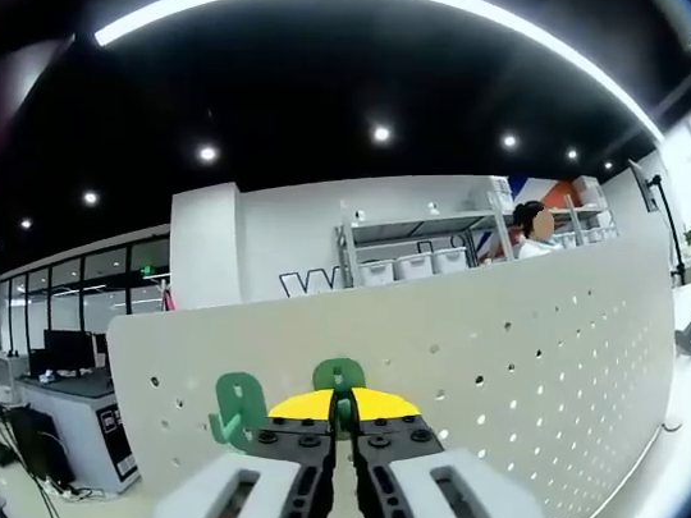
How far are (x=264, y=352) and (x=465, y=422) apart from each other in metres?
0.118

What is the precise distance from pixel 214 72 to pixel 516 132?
3.531 metres

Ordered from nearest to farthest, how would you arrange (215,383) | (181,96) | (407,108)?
(215,383)
(181,96)
(407,108)

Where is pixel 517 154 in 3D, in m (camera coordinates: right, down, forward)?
(2.512, -1.528, 3.142)

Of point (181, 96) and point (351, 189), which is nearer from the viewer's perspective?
point (181, 96)

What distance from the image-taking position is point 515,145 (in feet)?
9.775

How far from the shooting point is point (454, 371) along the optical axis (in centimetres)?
12.8

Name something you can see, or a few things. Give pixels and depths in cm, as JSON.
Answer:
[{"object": "white pegboard", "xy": [534, 371], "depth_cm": 13.2}, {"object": "green hook", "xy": [338, 379], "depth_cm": 12.0}]

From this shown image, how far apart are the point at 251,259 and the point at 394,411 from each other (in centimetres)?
269.0

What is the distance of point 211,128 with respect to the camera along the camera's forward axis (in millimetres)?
2217

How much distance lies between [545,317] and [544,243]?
5.180 feet

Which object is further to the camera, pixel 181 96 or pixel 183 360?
pixel 181 96

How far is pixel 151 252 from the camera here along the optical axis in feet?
9.619

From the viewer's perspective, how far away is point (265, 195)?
2807 mm

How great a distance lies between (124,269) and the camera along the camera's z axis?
281.2 cm

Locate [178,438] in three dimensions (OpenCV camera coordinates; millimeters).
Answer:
(-92, 99, 104)

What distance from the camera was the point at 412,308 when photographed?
0.439 ft

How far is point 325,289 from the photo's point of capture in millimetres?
2601
